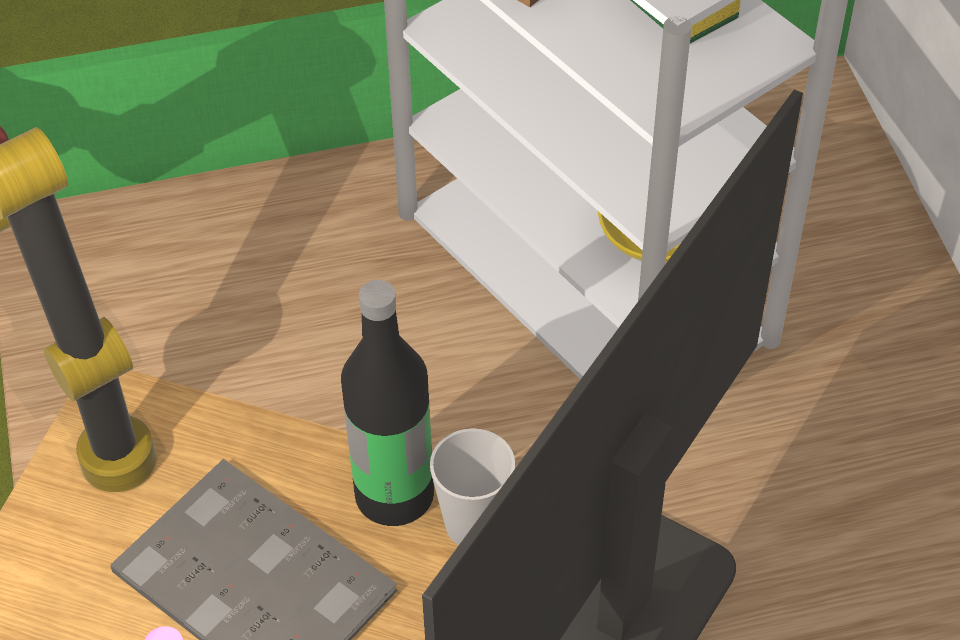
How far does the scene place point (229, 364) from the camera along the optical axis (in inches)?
71.89

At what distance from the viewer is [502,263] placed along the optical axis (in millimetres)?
1892

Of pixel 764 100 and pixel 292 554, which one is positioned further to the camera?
pixel 764 100

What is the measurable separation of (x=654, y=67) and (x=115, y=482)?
2.115 feet

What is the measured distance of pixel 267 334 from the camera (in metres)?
1.849

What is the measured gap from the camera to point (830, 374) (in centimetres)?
181.1

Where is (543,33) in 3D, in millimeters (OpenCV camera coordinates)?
(54, -243, 1536)

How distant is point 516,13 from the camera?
5.089 feet

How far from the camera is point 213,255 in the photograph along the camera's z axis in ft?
6.283

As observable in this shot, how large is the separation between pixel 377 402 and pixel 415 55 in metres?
0.515

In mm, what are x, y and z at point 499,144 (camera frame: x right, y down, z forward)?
(20, -176, 1817)

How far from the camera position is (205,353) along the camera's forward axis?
6.020 ft

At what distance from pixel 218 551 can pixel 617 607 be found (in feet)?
1.237

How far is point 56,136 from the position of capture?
1.896 meters

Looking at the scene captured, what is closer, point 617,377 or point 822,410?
point 617,377

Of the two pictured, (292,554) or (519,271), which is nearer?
(292,554)

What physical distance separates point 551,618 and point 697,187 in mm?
406
